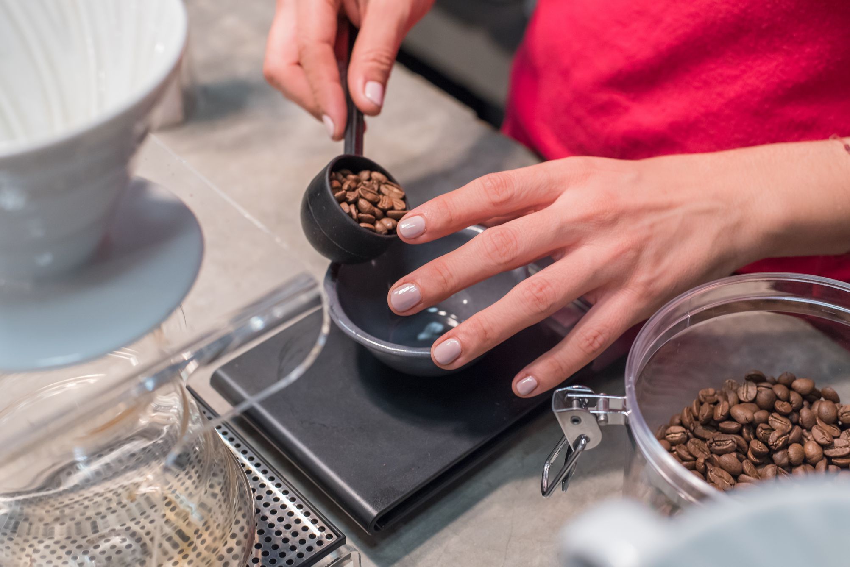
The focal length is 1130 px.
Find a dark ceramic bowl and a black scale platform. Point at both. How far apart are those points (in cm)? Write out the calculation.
Dark ceramic bowl: at (408, 331), depth ≈ 53.9 cm
Black scale platform: at (383, 417), depth ≈ 49.1 cm
Difference in the image plane ≈ 3.7 cm
Depth difference = 53.9 - 49.1 = 4.8 cm
Distance = √(difference in the image plane² + depth difference²) = √(3.7² + 4.8²) = 6.1 cm
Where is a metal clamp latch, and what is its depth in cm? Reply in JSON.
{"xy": [579, 429], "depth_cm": 43.8}
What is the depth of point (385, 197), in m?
0.502
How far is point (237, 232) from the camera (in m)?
0.427
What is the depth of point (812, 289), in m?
0.471
